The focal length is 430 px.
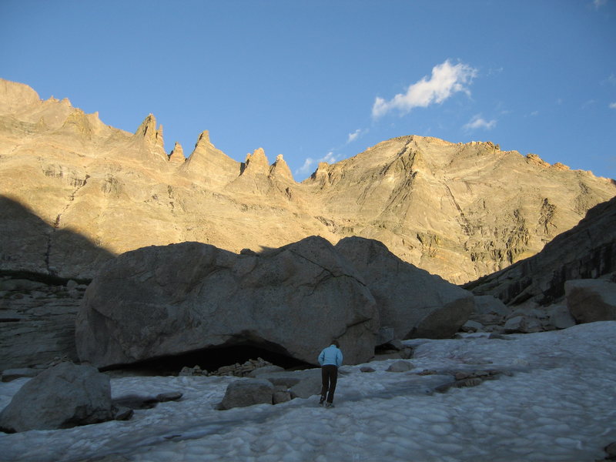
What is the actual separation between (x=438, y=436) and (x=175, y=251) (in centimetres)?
1129

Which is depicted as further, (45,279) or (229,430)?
(45,279)

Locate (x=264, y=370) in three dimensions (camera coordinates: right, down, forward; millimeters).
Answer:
(-1355, 4354, 13500)

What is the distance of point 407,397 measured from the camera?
9844mm

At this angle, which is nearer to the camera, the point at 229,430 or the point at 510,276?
the point at 229,430

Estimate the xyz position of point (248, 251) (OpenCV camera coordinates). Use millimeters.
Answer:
(-2406, 823, 17469)

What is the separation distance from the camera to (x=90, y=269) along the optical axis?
198 feet

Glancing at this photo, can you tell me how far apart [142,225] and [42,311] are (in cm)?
5387

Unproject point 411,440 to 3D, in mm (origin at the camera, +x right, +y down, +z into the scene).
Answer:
(1742, 3530, 7289)

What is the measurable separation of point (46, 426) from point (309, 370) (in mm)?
6894

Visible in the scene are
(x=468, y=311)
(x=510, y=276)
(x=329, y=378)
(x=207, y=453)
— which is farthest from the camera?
(x=510, y=276)

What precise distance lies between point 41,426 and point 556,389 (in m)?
11.0

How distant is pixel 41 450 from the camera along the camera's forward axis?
7.23 meters

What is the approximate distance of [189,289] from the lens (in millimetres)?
15281

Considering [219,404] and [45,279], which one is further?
[45,279]

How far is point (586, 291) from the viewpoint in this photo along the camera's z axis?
62.4ft

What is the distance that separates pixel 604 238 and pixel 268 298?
27642 mm

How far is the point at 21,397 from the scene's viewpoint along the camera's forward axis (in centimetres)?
860

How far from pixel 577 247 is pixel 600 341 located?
21.7 m

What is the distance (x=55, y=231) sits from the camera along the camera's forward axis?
6544 cm

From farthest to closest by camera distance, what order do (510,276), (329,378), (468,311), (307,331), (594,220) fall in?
(510,276) → (594,220) → (468,311) → (307,331) → (329,378)

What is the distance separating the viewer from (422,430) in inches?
305

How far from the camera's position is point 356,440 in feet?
24.1
